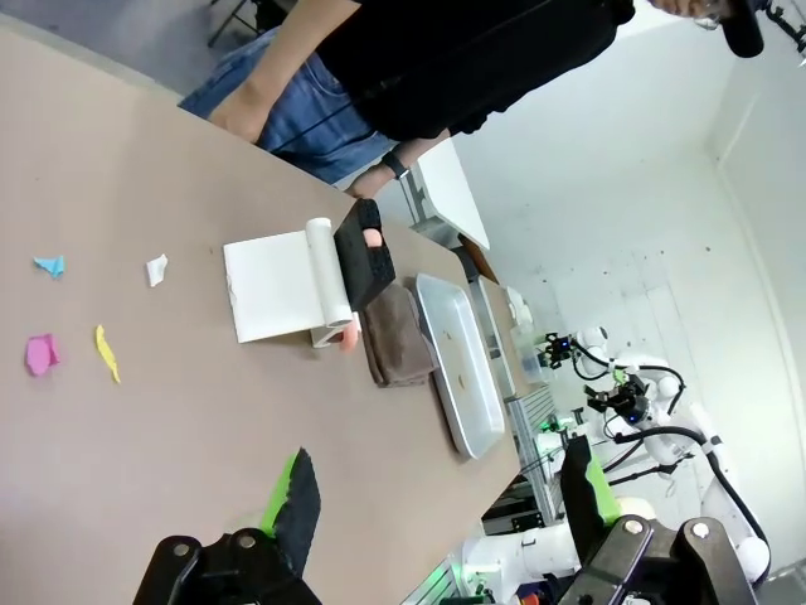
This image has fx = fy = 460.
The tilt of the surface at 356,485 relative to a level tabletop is 0 degrees.
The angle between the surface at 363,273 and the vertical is 36 degrees.
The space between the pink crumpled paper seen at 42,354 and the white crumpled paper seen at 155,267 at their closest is 10.9 cm.
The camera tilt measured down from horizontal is 22 degrees.
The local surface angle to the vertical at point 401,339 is 84 degrees.
